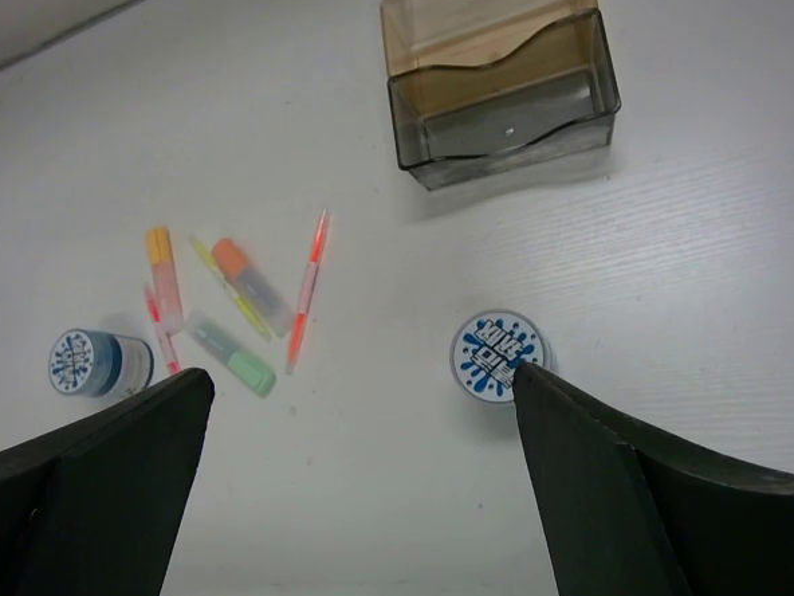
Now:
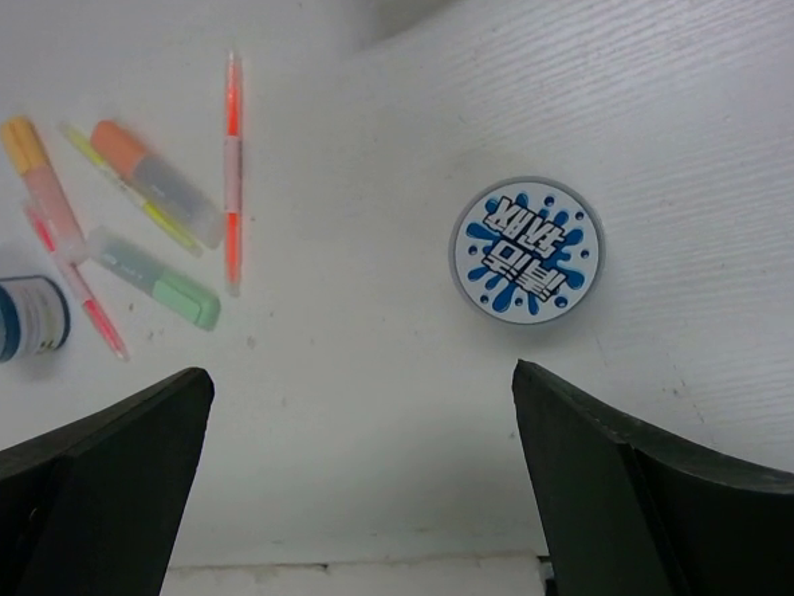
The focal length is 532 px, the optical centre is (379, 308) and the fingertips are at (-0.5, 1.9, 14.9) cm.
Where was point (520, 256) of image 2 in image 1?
[495, 357]
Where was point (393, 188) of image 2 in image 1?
[419, 311]
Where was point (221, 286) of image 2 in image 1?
[281, 365]
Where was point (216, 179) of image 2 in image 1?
[294, 289]
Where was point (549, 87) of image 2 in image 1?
[529, 264]
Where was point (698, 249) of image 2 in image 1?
[618, 380]
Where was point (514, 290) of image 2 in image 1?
[488, 379]
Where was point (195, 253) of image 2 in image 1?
[266, 338]
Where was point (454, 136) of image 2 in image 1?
[464, 284]
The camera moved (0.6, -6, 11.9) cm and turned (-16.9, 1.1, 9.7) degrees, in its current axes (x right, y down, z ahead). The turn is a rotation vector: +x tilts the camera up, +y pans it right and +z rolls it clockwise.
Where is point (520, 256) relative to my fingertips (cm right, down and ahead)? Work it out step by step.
Match in image 1: (495, 357)
Lens distortion: small
With the camera's turn undone = (495, 357) rotated by (16.9, -1.1, -9.7) degrees = (480, 179)
Shift in y = 179 − 256 = -77 px
Pixels from centre = 179 − 308 = -129 px
Depth = (focal length × move down − pixels from centre × move ahead) ÷ shift = (532 × (-6) − (-129) × 11.9) ÷ (-77) = (-3192 − (-1535.1)) ÷ (-77) = -1656.9 ÷ (-77) = 21.5 cm
Right of the camera = (x − centre x) × depth ÷ focal length = (520 − 379) × 21.5 ÷ 532 = 5.7 cm
Down from the camera = (y − centre y) × depth ÷ focal length = (256 − 308) × 21.5 ÷ 532 = -2.1 cm
Offset = (right, down, depth) − fingertips = (5.7, -2.1, 21.5) − (-0.5, 1.9, 14.9) = (6.2, -4.0, 6.6) cm
Is that point where the fingertips would close? no
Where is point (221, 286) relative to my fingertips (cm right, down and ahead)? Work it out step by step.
Match in image 1: (281, 365)
Lens distortion: small
With the camera's turn undone = (281, 365) rotated by (16.9, -1.1, -9.7) degrees = (267, 224)
Shift in y = 224 − 286 = -62 px
Pixels from centre = 224 − 308 = -84 px
Depth = (focal length × move down − pixels from centre × move ahead) ÷ shift = (532 × (-6) − (-84) × 11.9) ÷ (-62) = (-3192 − (-999.6)) ÷ (-62) = -2192.4 ÷ (-62) = 35.4 cm
Right of the camera = (x − centre x) × depth ÷ focal length = (221 − 379) × 35.4 ÷ 532 = -10.5 cm
Down from the camera = (y − centre y) × depth ÷ focal length = (286 − 308) × 35.4 ÷ 532 = -1.5 cm
Offset = (right, down, depth) − fingertips = (-10.5, -1.5, 35.4) − (-0.5, 1.9, 14.9) = (-10.0, -3.4, 20.5) cm
Is that point where the fingertips would close? no
